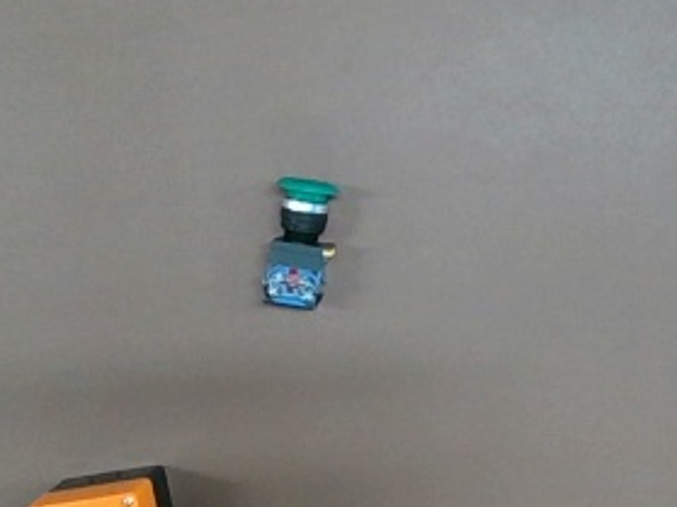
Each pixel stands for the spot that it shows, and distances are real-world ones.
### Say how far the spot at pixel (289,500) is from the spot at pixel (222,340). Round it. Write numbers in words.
twelve centimetres

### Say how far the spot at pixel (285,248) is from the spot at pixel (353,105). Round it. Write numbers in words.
ten centimetres

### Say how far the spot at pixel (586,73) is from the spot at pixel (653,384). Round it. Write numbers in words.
twenty centimetres

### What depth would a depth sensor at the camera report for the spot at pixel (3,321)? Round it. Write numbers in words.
sixty-three centimetres

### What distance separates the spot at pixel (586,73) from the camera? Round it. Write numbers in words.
fifty-nine centimetres

